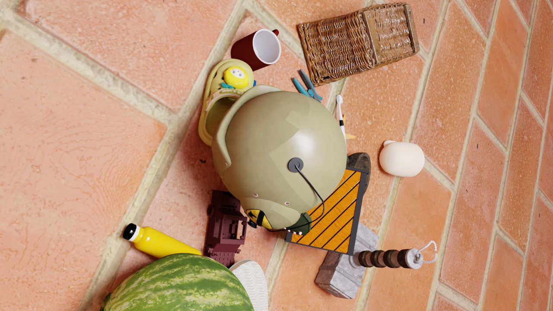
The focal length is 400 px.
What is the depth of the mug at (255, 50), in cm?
84.5
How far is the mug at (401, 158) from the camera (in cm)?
112.8
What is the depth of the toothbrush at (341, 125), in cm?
101.2
